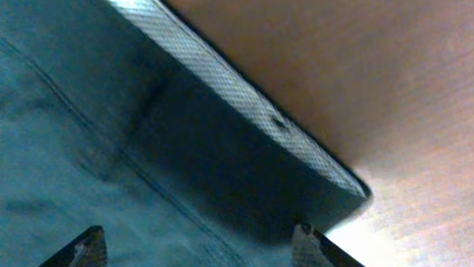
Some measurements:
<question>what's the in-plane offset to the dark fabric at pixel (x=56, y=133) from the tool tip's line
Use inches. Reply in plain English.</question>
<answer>To aim the arm at the dark fabric at pixel (x=56, y=133), jog it 2.4 inches left and 0.5 inches up.</answer>
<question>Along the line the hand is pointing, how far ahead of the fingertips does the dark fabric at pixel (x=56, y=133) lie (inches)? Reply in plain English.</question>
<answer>Along the tool axis, the dark fabric at pixel (x=56, y=133) sits beyond the tool tip by 2.1 inches.</answer>
